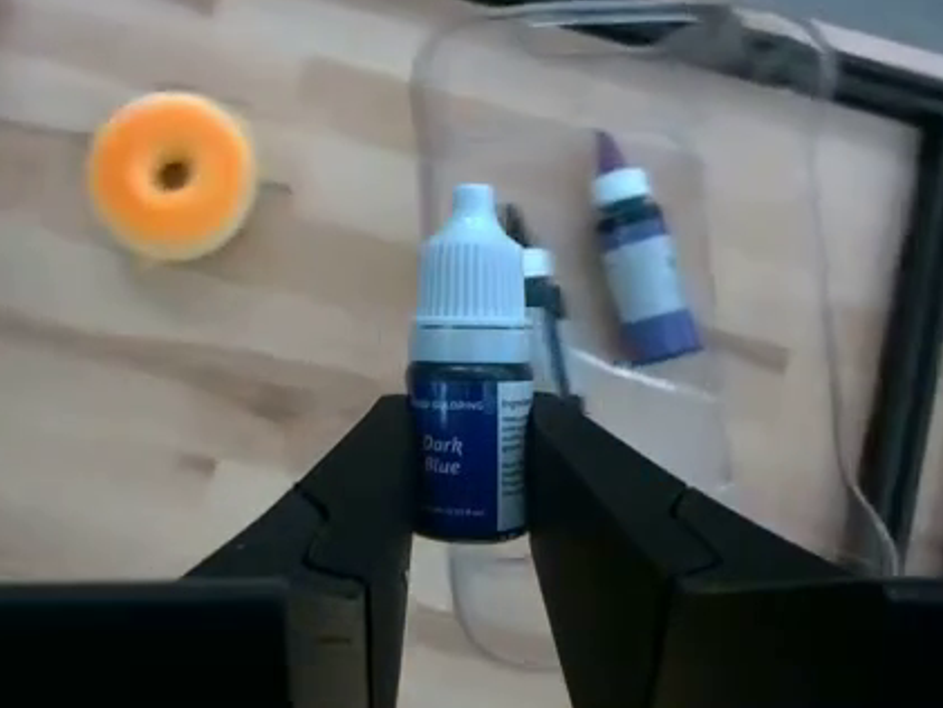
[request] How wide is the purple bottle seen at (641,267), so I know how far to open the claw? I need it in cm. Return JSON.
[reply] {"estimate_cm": 3.4}
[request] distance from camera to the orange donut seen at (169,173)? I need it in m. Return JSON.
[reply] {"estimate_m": 0.363}
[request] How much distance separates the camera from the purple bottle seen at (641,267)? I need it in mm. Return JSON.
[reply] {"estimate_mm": 356}
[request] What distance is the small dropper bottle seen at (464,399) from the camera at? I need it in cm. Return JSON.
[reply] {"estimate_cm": 9.5}
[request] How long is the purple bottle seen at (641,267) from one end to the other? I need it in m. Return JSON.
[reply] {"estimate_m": 0.120}
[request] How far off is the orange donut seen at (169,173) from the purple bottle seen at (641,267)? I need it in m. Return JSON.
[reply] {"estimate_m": 0.237}
